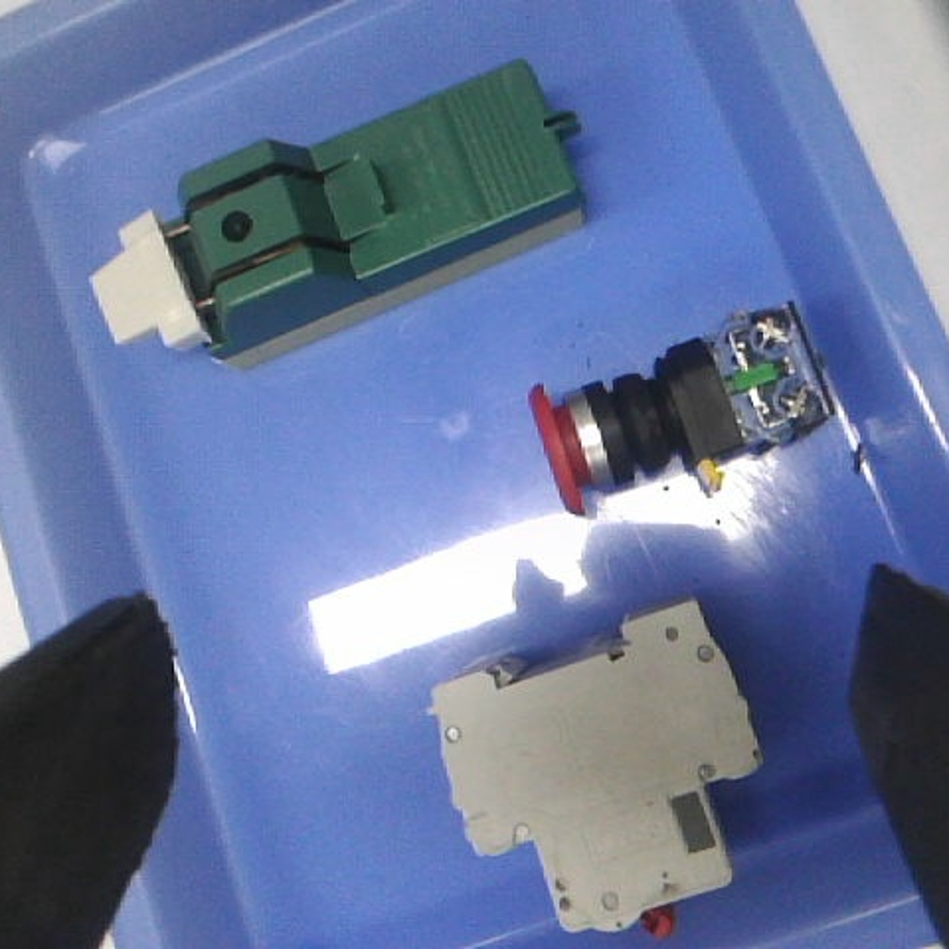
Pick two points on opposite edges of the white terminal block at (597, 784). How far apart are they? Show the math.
Actual size: about 7.6 cm
Edge pixels: (466, 829), (756, 730)
Size in pixels = sqrt((756 - 466)^2 + (829 - 730)^2) = 306 px
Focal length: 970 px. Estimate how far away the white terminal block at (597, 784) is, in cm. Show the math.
Depth = focal length * actual size / size in pixels = 970 * 7.6 / 306 = 24.1 cm
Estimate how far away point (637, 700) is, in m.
0.24
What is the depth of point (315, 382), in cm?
30.3
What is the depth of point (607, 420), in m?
0.26
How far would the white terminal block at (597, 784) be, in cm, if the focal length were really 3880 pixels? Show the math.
Depth = focal length * actual size / size in pixels = 3880 * 7.6 / 306 = 96.4 cm
